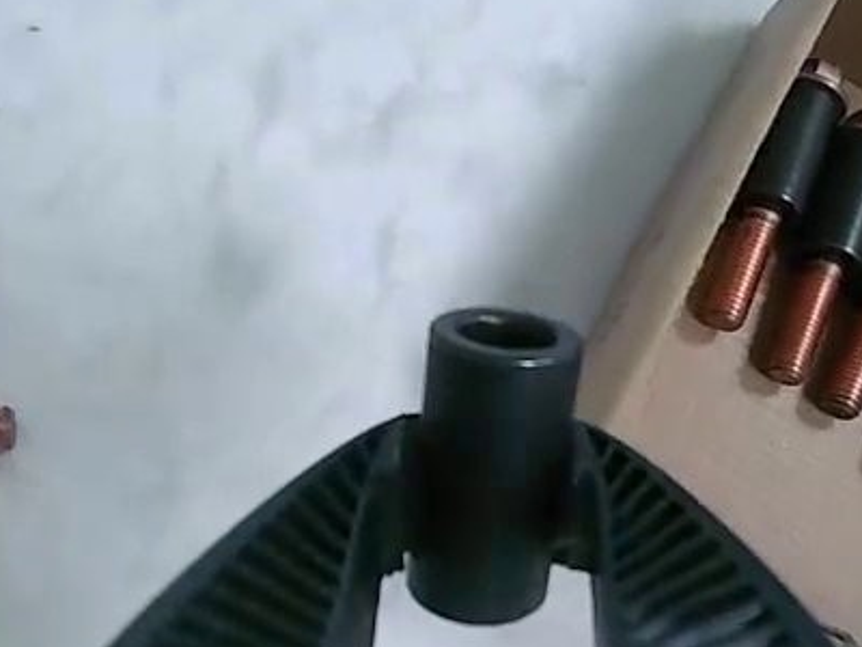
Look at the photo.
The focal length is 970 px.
1. Checking: how far is the sleeve from my camera right now?
1: 7.6 inches
2: 12.2 inches
3: 19.8 inches
4: 4.7 inches
4
2. Compute the real length of the sleeve.
1: 0.9 inches
2: 1.7 inches
3: 0.5 inches
4: 3.0 inches
2
3. Let's figure out how wide the sleeve is.
1: 0.4 inches
2: 1.8 inches
3: 3.7 inches
4: 0.9 inches
4
